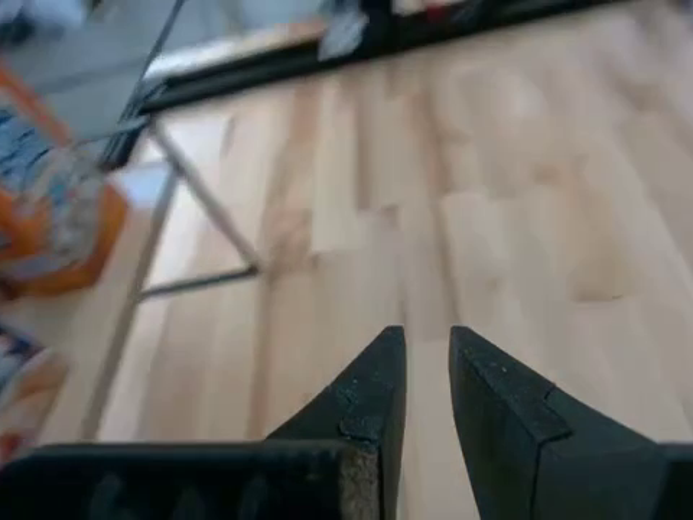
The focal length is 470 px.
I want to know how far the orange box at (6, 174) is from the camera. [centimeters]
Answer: 24.6 centimeters
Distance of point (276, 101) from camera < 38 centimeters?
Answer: No
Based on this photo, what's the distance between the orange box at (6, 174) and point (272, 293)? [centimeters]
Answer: 23.3 centimeters
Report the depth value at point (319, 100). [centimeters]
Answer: 61.6 centimeters
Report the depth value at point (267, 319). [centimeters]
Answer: 42.4 centimeters
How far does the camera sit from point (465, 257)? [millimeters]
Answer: 403 millimeters
